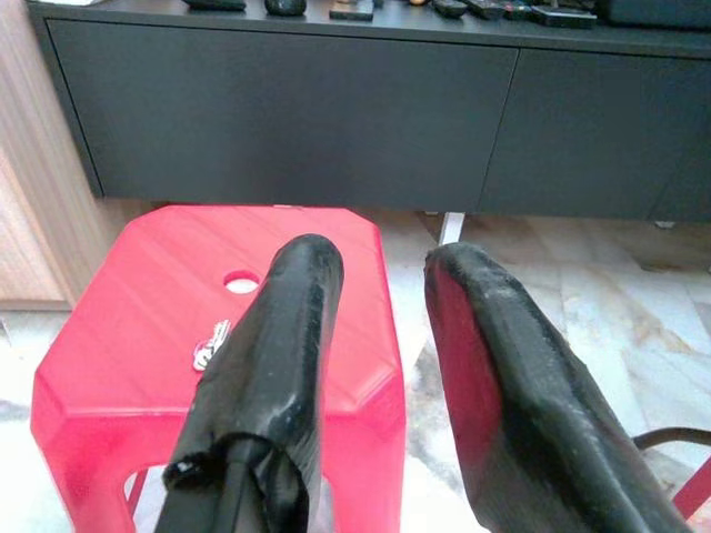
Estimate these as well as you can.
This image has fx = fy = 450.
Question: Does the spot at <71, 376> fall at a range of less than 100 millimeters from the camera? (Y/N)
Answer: N.

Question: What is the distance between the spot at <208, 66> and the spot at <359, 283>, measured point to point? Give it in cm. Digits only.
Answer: 53.5

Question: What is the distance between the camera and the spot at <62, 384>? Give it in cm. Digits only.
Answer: 29.1

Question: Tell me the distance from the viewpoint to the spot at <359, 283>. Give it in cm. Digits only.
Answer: 36.5

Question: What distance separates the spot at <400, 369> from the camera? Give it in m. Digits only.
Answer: 0.307

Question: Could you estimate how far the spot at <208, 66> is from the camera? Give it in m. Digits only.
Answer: 0.712

